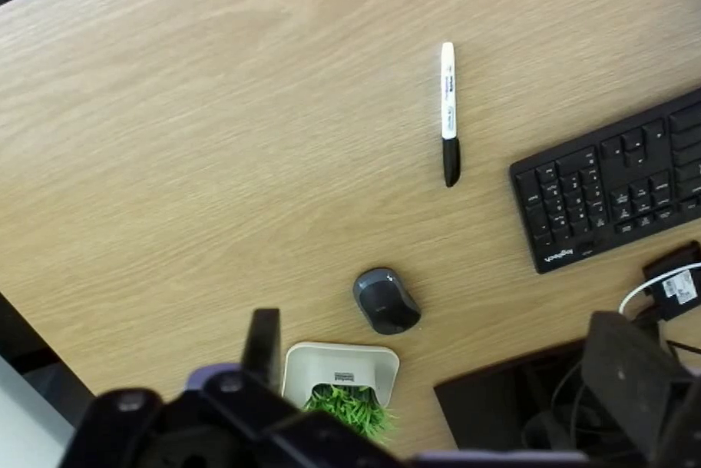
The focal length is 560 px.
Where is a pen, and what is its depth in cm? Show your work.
Position in the image: (449, 109)
Endpoints: (446, 42), (452, 185)
Apparent size = √((452 - 446)² + (185 - 42)²) = 143 px
True size ≈ 13.8 cm
Distance = focal length · true size / apparent size = 560 · 13.8 / 143 = 54.0 cm
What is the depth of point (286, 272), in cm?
64.3
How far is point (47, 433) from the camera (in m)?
0.961
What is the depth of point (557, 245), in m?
0.613
